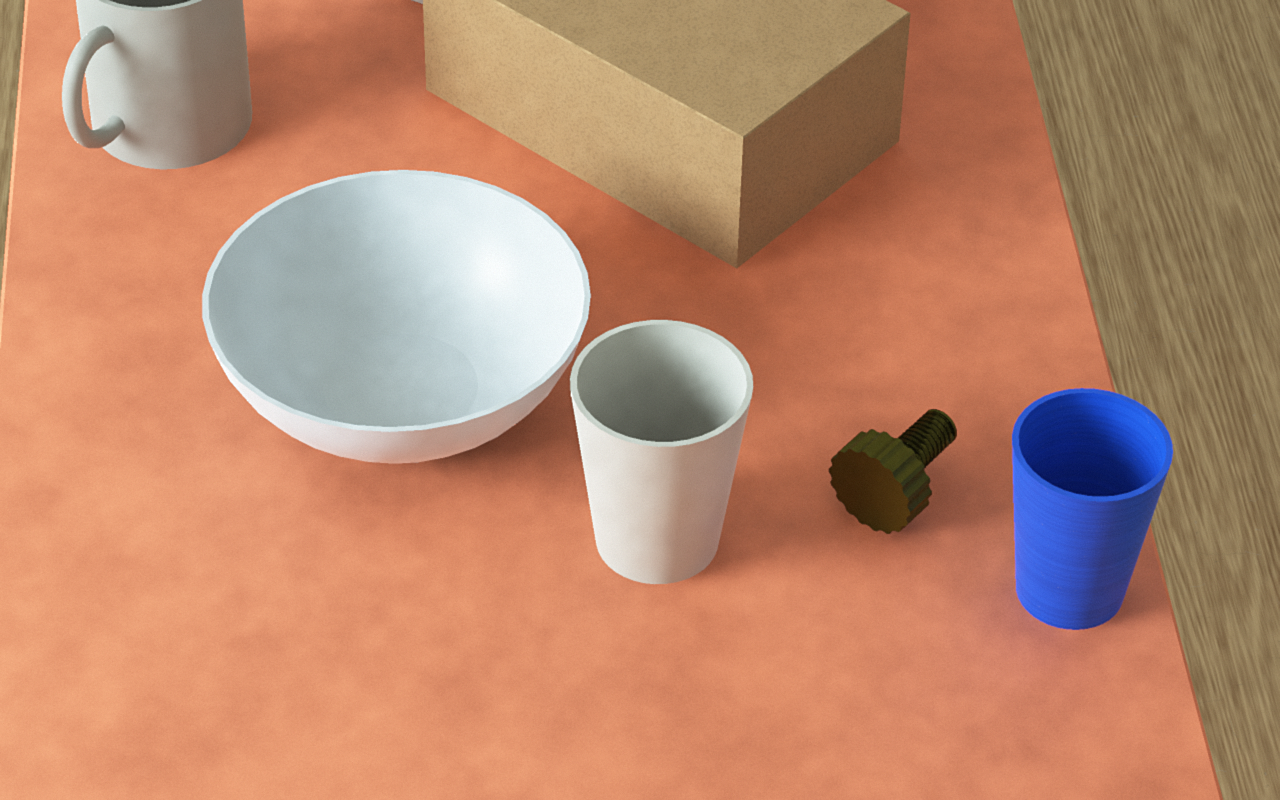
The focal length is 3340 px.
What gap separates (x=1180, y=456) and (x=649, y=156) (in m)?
1.19

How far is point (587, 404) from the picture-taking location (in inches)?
60.84

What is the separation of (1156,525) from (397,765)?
4.521 ft

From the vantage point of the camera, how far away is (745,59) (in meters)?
1.72

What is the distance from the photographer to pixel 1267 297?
9.720ft

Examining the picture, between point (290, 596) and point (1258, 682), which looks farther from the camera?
point (1258, 682)

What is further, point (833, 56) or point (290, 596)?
point (833, 56)

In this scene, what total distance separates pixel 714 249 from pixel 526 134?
0.431 ft

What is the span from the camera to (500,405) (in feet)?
5.13

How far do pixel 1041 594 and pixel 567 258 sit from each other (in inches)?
11.48

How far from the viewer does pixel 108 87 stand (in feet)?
5.76

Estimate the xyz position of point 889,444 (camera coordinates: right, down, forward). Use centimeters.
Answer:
(11.7, 2.1, 157.4)

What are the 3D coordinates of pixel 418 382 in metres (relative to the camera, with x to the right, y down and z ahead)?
(-0.110, -0.009, 1.662)

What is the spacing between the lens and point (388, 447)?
5.128 feet

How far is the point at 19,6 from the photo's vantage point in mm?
3236

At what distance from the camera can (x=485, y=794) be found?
1.48m

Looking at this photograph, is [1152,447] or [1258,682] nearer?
[1152,447]

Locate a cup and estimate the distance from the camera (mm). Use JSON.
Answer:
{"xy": [1078, 532], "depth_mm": 1499}
